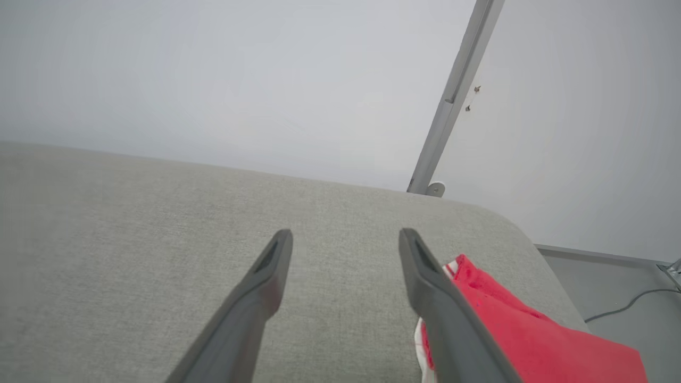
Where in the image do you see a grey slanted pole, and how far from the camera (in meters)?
(452, 100), 0.562 meters

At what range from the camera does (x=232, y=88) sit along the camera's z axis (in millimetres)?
478

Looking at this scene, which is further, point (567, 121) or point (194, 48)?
point (567, 121)

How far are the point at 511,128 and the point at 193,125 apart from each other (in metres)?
0.699

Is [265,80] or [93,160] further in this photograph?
[265,80]

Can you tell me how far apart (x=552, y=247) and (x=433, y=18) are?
0.826 metres

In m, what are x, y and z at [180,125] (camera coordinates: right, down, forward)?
(-0.314, -0.128, 0.517)

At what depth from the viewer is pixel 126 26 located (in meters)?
0.418

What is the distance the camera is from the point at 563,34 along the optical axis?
1.624ft

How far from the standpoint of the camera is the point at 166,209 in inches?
11.73

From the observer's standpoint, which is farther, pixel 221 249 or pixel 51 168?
pixel 51 168

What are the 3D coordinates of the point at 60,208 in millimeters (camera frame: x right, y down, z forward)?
(-306, 21, 277)

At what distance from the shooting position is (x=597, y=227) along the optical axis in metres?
0.788

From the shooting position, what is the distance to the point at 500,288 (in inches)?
9.73

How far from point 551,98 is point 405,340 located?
0.637m

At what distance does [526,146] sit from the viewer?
0.632 meters

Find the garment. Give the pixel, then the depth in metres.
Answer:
(510,330), 0.200 metres

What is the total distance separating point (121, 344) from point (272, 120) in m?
0.415

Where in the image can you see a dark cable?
(628,304)

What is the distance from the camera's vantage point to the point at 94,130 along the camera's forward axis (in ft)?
1.709
